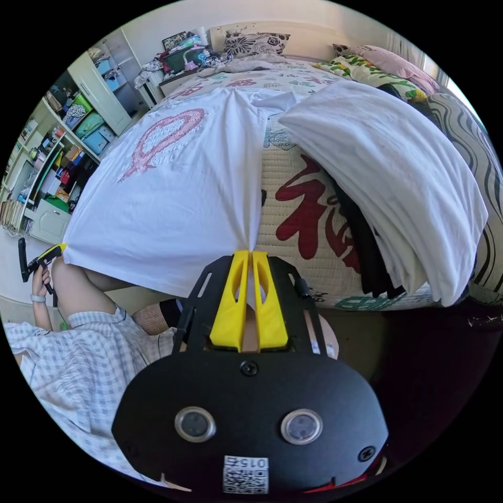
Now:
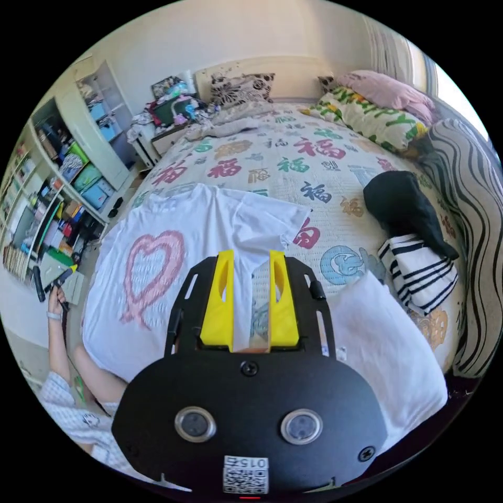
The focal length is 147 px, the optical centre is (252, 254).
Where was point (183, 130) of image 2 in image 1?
[193, 74]
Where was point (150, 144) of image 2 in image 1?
[157, 88]
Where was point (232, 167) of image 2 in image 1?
[248, 82]
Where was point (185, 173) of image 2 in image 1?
[202, 88]
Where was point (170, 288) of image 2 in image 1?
[185, 134]
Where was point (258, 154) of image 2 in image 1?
[271, 78]
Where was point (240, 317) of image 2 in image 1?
[255, 135]
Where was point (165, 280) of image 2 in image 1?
[180, 132]
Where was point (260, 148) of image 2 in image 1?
[273, 76]
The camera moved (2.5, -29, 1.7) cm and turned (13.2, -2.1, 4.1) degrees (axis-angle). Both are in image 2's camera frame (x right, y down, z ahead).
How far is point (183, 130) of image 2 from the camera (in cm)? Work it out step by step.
Same point in image 1: (193, 74)
Lens distortion: too large to triangulate
Depth by eye ≈ 105.7 cm
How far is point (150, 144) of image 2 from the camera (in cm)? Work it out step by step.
Same point in image 1: (157, 88)
Lens distortion: too large to triangulate
Depth by eye ≈ 118.7 cm
